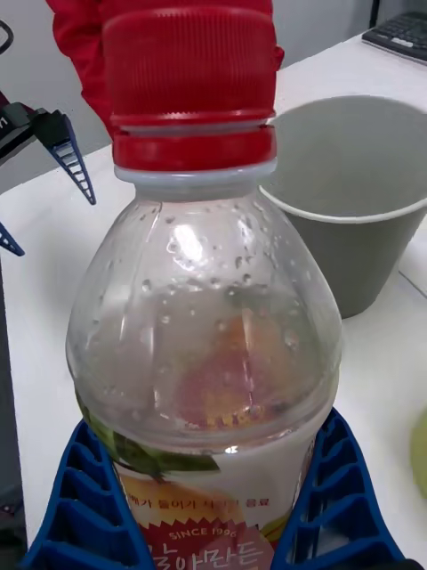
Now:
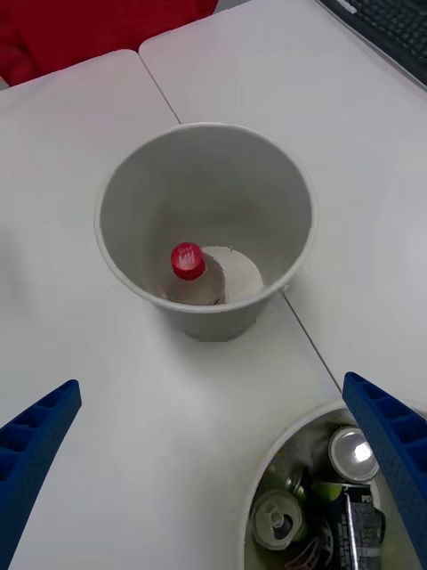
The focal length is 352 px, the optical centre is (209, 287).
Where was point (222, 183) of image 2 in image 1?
[338, 155]
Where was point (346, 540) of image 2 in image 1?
out of view
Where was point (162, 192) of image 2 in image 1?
[285, 166]
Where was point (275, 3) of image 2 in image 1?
[335, 52]
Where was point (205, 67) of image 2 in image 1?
[282, 104]
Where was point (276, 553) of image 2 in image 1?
out of view
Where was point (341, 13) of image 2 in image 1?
[399, 48]
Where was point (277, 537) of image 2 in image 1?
out of view
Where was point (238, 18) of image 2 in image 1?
[305, 67]
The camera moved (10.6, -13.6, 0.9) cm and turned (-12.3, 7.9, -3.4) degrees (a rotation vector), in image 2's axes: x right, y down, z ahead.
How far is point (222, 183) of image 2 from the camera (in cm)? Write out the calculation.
Same point in image 1: (338, 155)
Lens distortion: small
Corrected for the turn = (338, 155) rotated by (12.3, -7.9, 3.4) degrees = (306, 75)
Parallax in y = 75 − 183 = -108 px
Pixels from centre = 75 − 287 = -212 px
Depth = (focal length × move down − pixels from centre × move ahead) ÷ parallax = (352 × (-13.6) − (-212) × 0.9) ÷ (-108) = (-4787.2 − (-190.8)) ÷ (-108) = -4596.4 ÷ (-108) = 42.6 cm
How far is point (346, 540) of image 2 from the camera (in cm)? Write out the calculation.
Same point in image 1: out of view, so can't triangulate
Estimated depth ≈ 32.2 cm
